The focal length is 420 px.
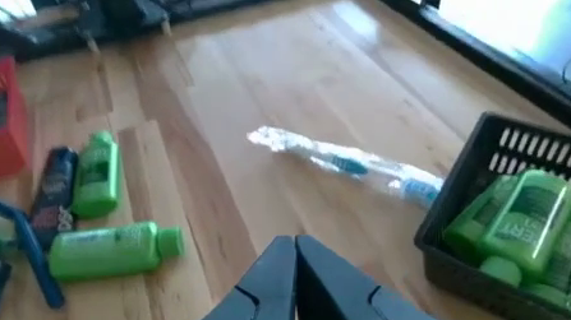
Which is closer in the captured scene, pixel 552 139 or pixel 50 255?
pixel 50 255

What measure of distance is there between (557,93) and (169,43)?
466 millimetres

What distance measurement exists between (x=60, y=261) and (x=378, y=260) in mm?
236

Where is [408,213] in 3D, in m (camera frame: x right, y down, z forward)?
(0.098, 0.044, 0.339)

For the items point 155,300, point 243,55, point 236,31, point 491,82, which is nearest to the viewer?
point 155,300

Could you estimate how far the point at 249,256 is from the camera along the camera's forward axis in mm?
315

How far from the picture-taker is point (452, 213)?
0.30 m

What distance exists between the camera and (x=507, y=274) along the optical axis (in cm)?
24.9

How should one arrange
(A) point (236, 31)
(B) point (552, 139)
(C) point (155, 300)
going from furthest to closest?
(A) point (236, 31) > (B) point (552, 139) > (C) point (155, 300)

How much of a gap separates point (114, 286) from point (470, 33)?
0.48 metres

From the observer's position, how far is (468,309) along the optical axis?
27.7cm

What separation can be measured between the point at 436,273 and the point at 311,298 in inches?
8.63

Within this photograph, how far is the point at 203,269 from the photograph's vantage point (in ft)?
1.01

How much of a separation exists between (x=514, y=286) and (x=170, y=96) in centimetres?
38.8

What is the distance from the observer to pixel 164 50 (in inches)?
22.12

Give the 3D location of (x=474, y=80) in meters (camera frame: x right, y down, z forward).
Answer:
(0.207, -0.087, 0.471)

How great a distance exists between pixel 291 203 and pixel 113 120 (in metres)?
0.24

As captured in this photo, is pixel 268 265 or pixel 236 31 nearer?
pixel 268 265

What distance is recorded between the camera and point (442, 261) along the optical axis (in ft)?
0.84

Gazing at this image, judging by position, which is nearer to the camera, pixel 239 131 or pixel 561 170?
pixel 561 170

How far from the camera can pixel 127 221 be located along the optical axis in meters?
0.35

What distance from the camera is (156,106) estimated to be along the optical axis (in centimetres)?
46.8

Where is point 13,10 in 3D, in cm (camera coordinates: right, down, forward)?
(-46.9, -25.7, 68.8)
